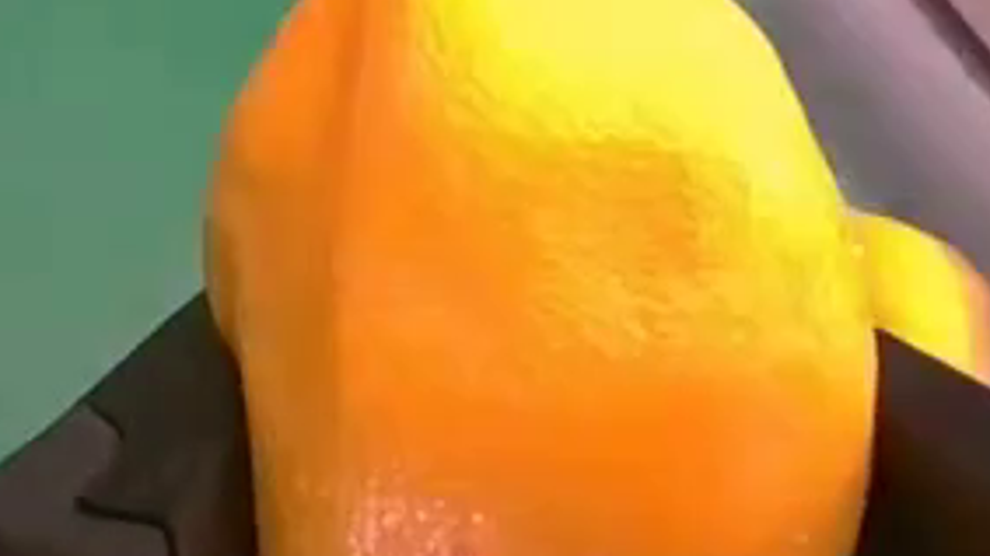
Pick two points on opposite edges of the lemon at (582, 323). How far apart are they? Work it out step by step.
True size: about 4.4 cm
Edge pixels: (245, 392), (859, 267)
Size in pixels = sqrt((859 - 245)^2 + (392 - 267)^2) = 627 px
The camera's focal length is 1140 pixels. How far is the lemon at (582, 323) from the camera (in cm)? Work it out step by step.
Distance from the camera = focal length * true size / size in pixels = 1140 * 4.4 / 627 = 8.0 cm
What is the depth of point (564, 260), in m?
0.07
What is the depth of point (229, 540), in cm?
6.6
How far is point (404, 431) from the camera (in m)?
0.07
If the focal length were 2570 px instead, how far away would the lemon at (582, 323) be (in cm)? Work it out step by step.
Distance from the camera = focal length * true size / size in pixels = 2570 * 4.4 / 627 = 18.0 cm
